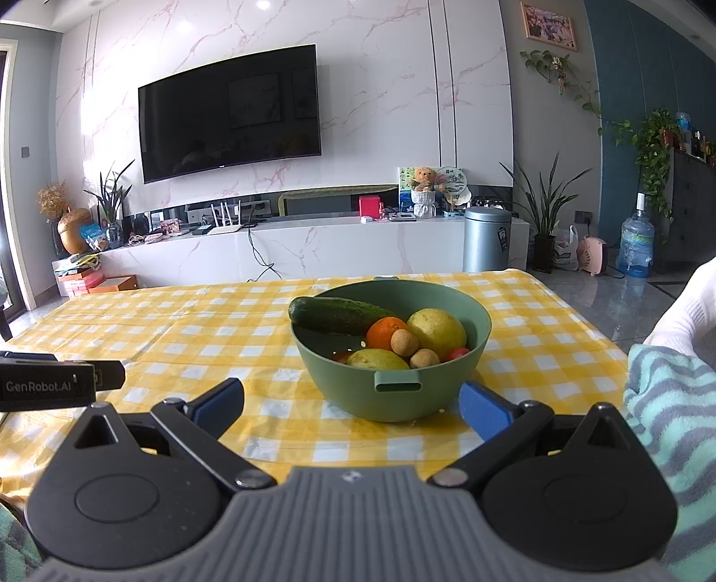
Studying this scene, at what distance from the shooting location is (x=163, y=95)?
1592 mm

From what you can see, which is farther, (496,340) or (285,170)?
(285,170)

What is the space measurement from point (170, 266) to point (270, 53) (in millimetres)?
1435

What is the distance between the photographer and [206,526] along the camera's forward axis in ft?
0.13

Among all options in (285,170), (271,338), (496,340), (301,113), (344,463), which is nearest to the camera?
(344,463)

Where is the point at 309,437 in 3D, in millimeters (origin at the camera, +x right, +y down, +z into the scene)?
(-39, 122, 284)

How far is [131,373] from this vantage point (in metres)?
0.38

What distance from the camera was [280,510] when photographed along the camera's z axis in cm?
4.7

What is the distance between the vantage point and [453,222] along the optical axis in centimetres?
175.9

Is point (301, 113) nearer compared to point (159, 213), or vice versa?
point (301, 113)

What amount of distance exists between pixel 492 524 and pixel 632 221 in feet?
8.32

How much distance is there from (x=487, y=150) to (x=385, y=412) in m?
2.02

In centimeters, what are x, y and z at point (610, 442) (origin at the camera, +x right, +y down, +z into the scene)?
(6.8, 3.7, 6.3)

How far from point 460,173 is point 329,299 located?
1827mm

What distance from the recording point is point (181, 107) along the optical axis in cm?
163.5

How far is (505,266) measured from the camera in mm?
1596

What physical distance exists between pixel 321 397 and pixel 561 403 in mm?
252

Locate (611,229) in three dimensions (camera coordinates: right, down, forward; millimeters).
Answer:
(1935, -542, 1918)

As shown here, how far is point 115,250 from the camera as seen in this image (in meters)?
1.84

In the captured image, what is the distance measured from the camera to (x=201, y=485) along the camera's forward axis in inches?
1.99

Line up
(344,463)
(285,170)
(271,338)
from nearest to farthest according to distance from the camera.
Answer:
1. (344,463)
2. (271,338)
3. (285,170)

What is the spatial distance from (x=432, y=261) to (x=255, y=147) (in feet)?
4.02

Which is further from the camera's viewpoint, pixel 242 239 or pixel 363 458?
pixel 242 239
